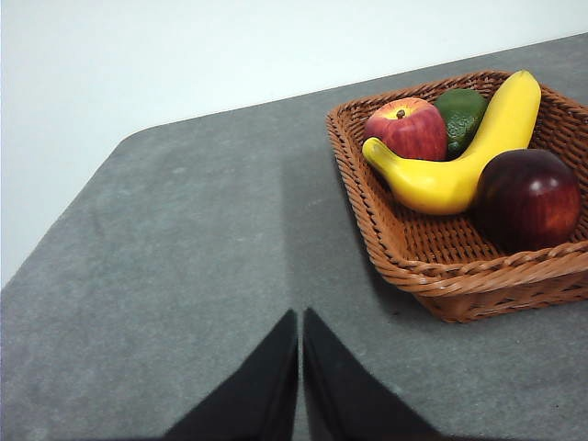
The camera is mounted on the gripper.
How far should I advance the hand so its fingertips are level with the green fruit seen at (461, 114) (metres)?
0.278 metres
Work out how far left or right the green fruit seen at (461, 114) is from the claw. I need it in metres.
0.142 metres right
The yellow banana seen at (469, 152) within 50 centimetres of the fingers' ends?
Yes
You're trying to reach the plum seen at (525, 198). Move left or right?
Right
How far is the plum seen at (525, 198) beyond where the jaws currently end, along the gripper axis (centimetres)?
13.3 centimetres
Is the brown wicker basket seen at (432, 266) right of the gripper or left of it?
Right
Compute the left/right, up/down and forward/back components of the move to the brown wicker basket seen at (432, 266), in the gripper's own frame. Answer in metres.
0.064 metres right; 0.023 metres down; 0.082 metres forward
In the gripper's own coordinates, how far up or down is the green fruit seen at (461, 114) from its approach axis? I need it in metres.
0.029 metres up
